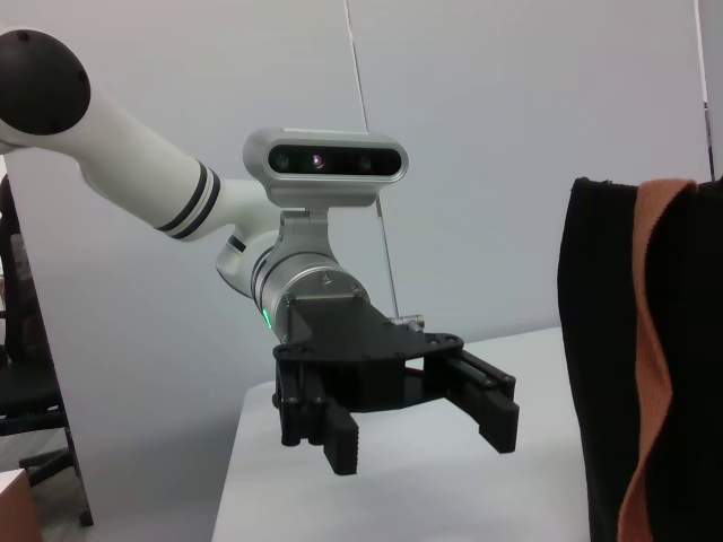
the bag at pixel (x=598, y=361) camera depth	29.0 centimetres
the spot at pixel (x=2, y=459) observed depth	282.7 centimetres
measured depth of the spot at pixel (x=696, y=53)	79.1 centimetres
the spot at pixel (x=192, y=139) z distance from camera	77.5 centimetres
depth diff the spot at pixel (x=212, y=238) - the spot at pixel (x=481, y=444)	24.6 centimetres
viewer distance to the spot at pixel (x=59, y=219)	80.2 centimetres
